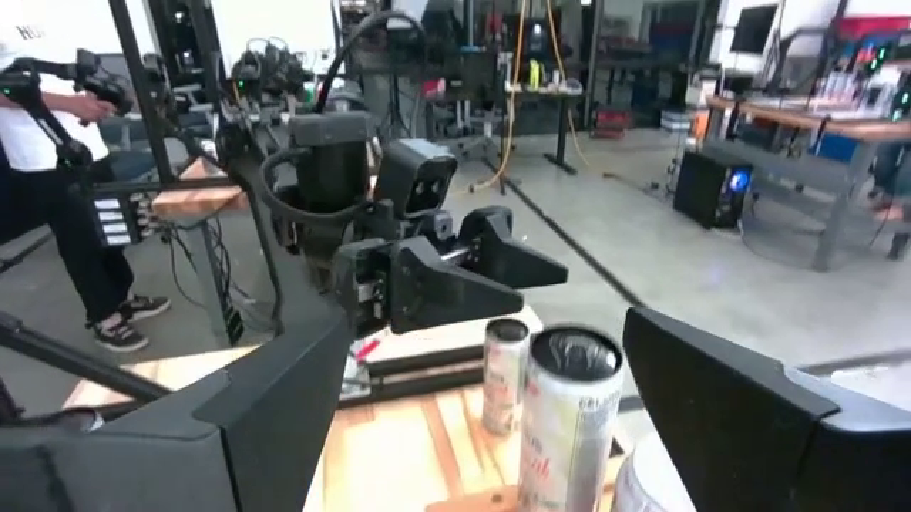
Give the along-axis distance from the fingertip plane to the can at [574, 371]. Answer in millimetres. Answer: 134 millimetres
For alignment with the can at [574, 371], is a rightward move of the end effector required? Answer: Yep
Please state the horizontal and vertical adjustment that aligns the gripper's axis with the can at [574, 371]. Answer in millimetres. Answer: Right 60 millimetres, down 105 millimetres
